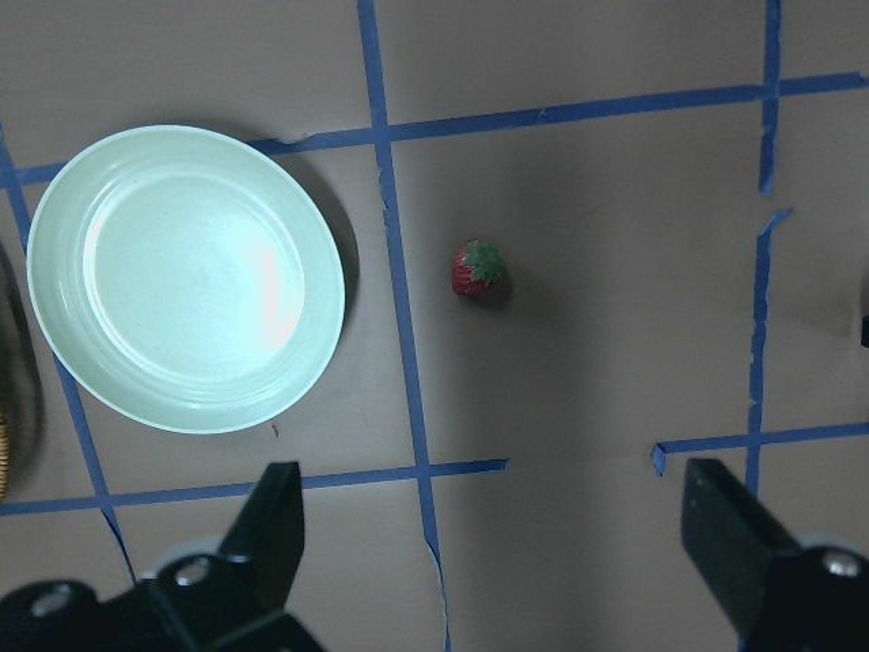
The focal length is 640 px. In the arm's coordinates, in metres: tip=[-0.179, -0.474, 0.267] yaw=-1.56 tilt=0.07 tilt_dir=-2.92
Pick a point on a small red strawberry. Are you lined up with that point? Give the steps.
Small red strawberry: pixel (478, 265)
Going straight down, the gripper lands at: (467, 282)
Offset right in the image: about 0.007 m
Offset up in the image: about 0.010 m
Image right, in the arm's axes = (cos(yaw), sin(yaw)) = (cos(-1.56), sin(-1.56)) = (0.011, -1.000)
Image up, in the arm's axes = (-sin(yaw), cos(yaw)) = (1.000, 0.011)
Move = offset right * image right + offset up * image up = 0.007 * (0.011, -1.000) + 0.010 * (1.000, 0.011) = (0.010, -0.007) m
New position = tip + move = (-0.179, -0.474) + (0.010, -0.007) = (-0.169, -0.481) m
Distance to move = sqrt(0.010^2 + (-0.007)^2) = 0.012 m
Lined up (within 0.02 m)? 0.012 < 0.02, so yes
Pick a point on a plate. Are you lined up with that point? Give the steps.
Plate: pixel (185, 279)
Going straight down, the gripper lands at: (467, 282)
Offset right in the image: about -0.182 m
Offset up in the image: about 0.000 m
Image right, in the arm's axes = (cos(yaw), sin(yaw)) = (cos(-1.56), sin(-1.56)) = (0.011, -1.000)
Image up, in the arm's axes = (-sin(yaw), cos(yaw)) = (1.000, 0.011)
Move = offset right * image right + offset up * image up = -0.182 * (0.011, -1.000) + 0.000 * (1.000, 0.011) = (-0.002, 0.182) m
New position = tip + move = (-0.179, -0.474) + (-0.002, 0.182) = (-0.181, -0.292) m
Distance to move = sqrt((-0.002)^2 + 0.182^2) = 0.182 m
Lined up (within 0.02 m)? 0.182 >= 0.02, so no
